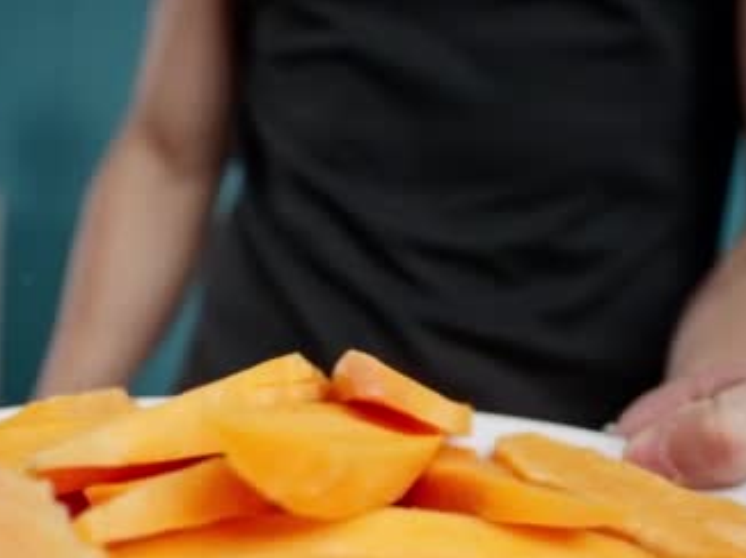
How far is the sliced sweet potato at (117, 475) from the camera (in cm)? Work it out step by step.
Opposite edges: (40, 475), (195, 458)
Actual span ≈ 4.4 cm
Apparent span = √((195 − 40)² + (475 − 458)²) = 156 px
Focal length ≈ 1130 px
Depth = focal length × actual span / apparent span = 1130 × 4.4 / 156 = 31.9 cm
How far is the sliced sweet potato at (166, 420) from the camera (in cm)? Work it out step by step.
Opposite edges: (40, 471), (319, 369)
Actual span ≈ 8.3 cm
Apparent span = √((319 − 40)² + (471 − 369)²) = 297 px
Depth = focal length × actual span / apparent span = 1130 × 8.3 / 297 = 31.6 cm
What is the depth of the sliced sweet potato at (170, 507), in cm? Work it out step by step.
Opposite edges: (75, 526), (252, 488)
Actual span ≈ 4.6 cm
Apparent span = √((252 − 75)² + (526 − 488)²) = 181 px
Depth = focal length × actual span / apparent span = 1130 × 4.6 / 181 = 28.7 cm
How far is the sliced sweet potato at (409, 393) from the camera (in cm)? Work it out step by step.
Opposite edges: (332, 369), (472, 415)
Actual span ≈ 4.3 cm
Apparent span = √((472 − 332)² + (415 − 369)²) = 147 px
Depth = focal length × actual span / apparent span = 1130 × 4.3 / 147 = 33.1 cm
